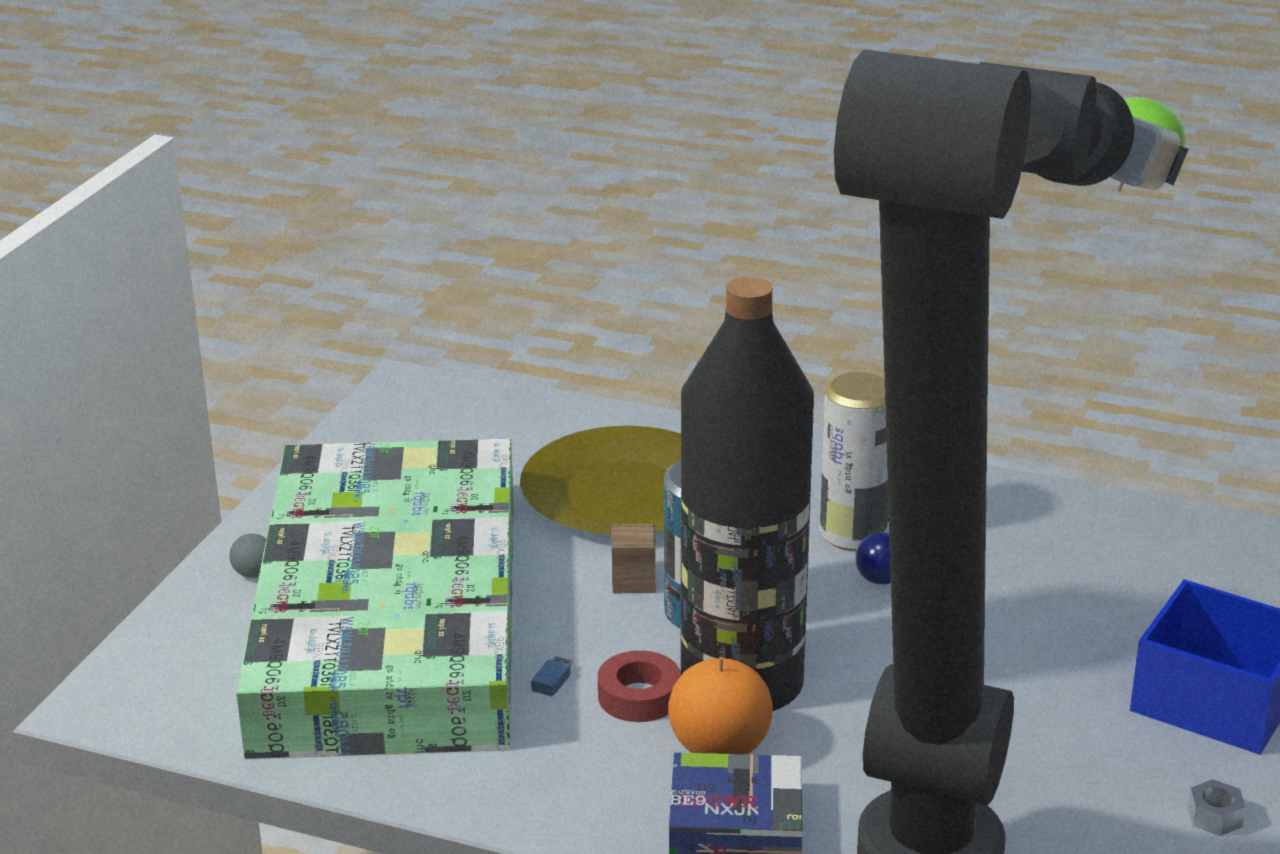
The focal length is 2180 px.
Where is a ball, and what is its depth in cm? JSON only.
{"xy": [874, 558], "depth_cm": 163.3}
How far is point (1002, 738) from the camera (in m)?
1.316
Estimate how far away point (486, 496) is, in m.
1.664
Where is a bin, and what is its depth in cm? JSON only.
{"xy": [1207, 683], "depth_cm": 147.3}
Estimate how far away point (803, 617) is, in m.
1.509
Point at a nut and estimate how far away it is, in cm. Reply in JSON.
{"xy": [1216, 807], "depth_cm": 140.3}
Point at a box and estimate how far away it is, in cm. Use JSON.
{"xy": [735, 804], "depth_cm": 139.3}
